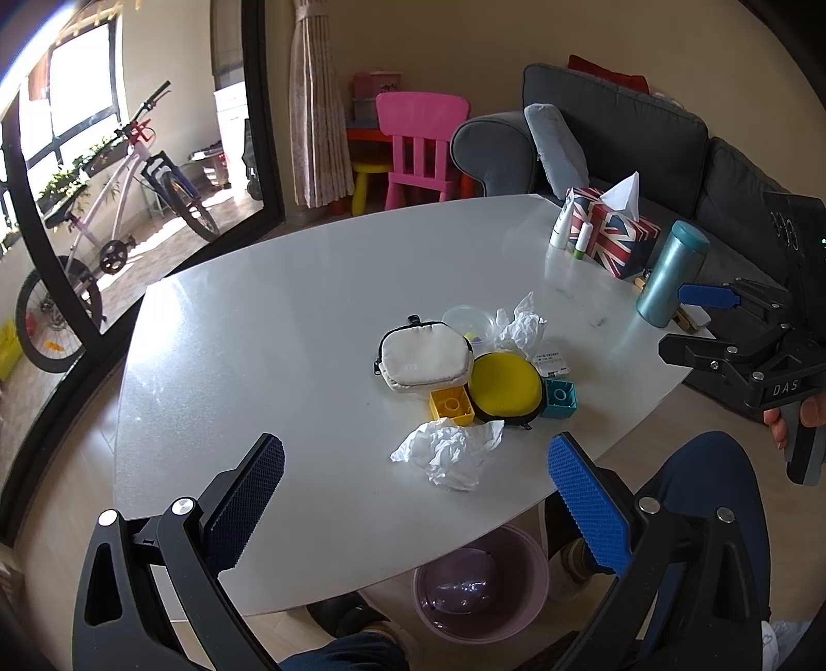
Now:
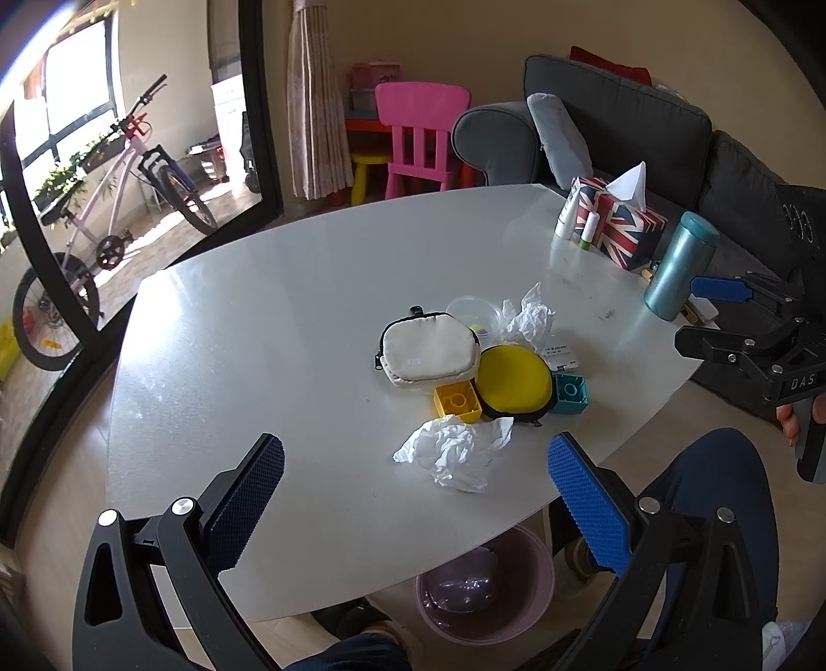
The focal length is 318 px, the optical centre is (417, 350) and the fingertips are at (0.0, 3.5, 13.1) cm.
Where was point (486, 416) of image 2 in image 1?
[478, 419]
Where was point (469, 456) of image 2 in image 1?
[461, 456]
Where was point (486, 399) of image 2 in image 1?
[479, 404]
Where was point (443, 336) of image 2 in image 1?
[439, 343]
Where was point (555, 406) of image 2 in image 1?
[545, 410]
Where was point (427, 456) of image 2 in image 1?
[423, 456]
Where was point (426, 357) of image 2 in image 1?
[422, 363]
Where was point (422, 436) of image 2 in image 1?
[417, 438]
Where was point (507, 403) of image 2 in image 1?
[498, 407]
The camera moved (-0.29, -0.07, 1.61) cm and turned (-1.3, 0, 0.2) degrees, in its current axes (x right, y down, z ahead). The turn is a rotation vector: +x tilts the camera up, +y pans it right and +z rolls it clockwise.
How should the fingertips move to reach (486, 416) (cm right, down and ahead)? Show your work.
Same point in image 1: (478, 419)
Lens distortion: small
Without the rotation = (478, 419) rotated by (1.3, 0, -0.2) degrees = (478, 411)
Parallax in x = 478 - 486 = -8 px, too small to triangulate
Estimated depth ≈ 26.9 cm
Right of the camera ≈ 6.0 cm
Down from the camera ≈ 5.8 cm
Offset = (right, down, depth) - fingertips = (6.0, 5.8, 26.9) - (0.0, 3.5, 13.1) = (6.0, 2.3, 13.8) cm
Between the fingers? no
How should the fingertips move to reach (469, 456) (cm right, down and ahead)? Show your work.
Same point in image 1: (461, 456)
Lens distortion: small
Without the rotation = (461, 456) rotated by (1.3, 0, -0.2) degrees = (461, 448)
Parallax in x = 461 - 469 = -8 px, too small to triangulate
Estimated depth ≈ 22.7 cm
Right of the camera ≈ 3.9 cm
Down from the camera ≈ 8.0 cm
Offset = (right, down, depth) - fingertips = (3.9, 8.0, 22.7) - (0.0, 3.5, 13.1) = (3.9, 4.5, 9.6) cm
Between the fingers? no
